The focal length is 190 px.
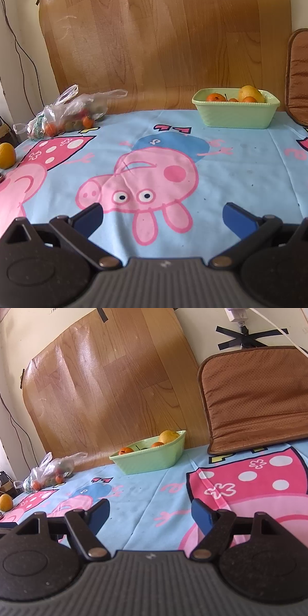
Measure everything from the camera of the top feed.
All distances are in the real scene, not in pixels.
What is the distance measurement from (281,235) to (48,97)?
2.646 ft

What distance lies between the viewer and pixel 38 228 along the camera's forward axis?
0.263 ft

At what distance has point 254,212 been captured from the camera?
6.52 inches

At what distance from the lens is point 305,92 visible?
35.8cm

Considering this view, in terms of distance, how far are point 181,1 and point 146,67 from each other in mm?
212

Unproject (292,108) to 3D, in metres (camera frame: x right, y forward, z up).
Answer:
(0.350, 0.381, 0.121)

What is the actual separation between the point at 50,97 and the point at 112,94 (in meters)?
0.328

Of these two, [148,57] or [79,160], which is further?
[148,57]

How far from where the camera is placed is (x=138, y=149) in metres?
0.318

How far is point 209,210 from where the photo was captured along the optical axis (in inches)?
7.19

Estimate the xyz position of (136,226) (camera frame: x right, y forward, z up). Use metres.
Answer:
(-0.018, 0.182, -0.073)

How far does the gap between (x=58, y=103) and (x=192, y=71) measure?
38.3cm

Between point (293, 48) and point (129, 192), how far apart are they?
1.623 feet

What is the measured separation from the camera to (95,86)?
1.908 feet

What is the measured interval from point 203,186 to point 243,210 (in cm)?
10.7

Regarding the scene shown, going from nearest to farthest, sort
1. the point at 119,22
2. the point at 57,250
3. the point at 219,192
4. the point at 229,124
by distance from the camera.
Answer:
the point at 57,250
the point at 219,192
the point at 229,124
the point at 119,22

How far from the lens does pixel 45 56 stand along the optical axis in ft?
1.842

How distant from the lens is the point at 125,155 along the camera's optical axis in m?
0.309

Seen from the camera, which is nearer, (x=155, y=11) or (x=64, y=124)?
(x=155, y=11)

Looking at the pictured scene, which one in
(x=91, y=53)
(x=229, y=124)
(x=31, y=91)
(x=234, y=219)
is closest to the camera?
(x=234, y=219)

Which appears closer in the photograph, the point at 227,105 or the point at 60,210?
the point at 60,210

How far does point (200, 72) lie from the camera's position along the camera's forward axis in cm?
45.9

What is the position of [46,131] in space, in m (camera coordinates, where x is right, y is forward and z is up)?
(-0.291, 0.458, 0.064)
